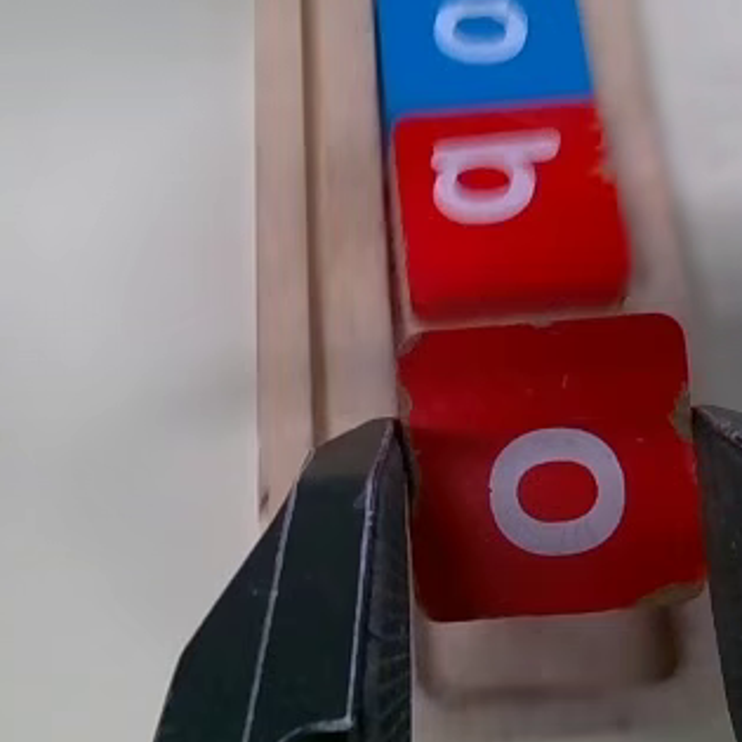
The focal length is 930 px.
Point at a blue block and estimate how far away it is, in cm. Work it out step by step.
Pixel: (479, 27)
Edge pixels: (379, 47), (579, 12)
Size in the image = sqrt((579 - 379)^2 + (47 - 12)^2) = 203 px
Physical size ≈ 3.2 cm
Distance = focal length * physical size / size in the image = 930 * 3.2 / 203 = 14.7 cm
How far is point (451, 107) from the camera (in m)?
0.136
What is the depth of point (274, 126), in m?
0.142
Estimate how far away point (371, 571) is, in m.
0.070
